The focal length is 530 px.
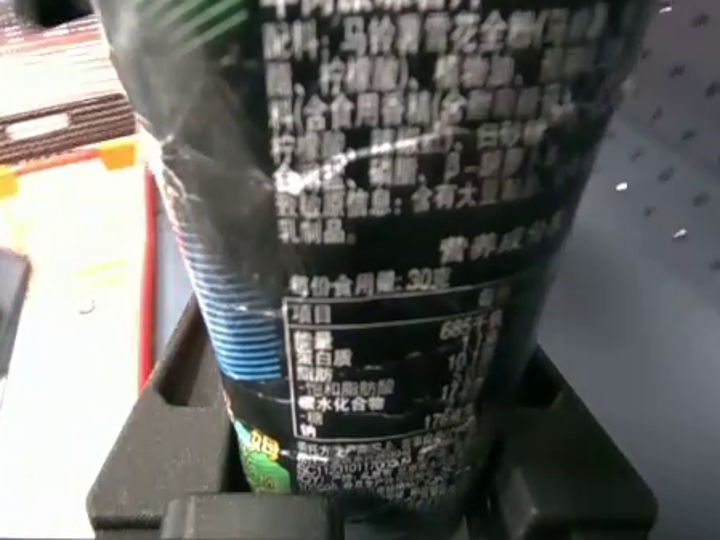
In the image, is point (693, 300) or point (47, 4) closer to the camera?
point (47, 4)

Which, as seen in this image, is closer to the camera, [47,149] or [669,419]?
[669,419]

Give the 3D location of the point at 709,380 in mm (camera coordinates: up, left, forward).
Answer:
(-54, -170, 275)

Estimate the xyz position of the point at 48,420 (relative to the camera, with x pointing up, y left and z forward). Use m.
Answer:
(-0.121, 0.248, 0.394)

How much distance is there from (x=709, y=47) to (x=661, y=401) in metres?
0.183

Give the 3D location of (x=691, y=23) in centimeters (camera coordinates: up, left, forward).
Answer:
(13.0, -17.4, 29.2)

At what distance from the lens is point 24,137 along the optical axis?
0.619 metres

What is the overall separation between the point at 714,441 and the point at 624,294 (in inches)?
3.65

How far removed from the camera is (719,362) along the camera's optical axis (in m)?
0.283

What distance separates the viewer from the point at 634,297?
0.317 metres

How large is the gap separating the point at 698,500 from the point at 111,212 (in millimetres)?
605

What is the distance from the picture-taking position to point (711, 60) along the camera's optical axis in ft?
0.942

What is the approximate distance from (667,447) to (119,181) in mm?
645

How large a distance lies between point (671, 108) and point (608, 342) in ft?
0.455

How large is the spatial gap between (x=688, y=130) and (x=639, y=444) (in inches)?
6.83

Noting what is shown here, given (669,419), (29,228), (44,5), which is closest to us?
(44,5)

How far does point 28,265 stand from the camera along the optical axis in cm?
49.9

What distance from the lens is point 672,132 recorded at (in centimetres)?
31.4

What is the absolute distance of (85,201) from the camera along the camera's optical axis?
0.630 m

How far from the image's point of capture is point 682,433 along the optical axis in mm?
254

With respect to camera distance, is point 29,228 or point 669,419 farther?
point 29,228

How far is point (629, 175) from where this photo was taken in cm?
34.9

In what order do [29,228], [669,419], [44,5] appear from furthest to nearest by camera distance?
[29,228]
[669,419]
[44,5]
